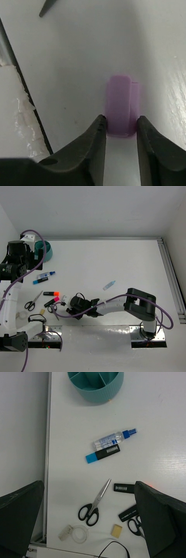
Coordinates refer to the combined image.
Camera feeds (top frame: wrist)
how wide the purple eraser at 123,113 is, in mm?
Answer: Around 24 mm.
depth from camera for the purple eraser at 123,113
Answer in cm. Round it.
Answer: Around 14 cm.
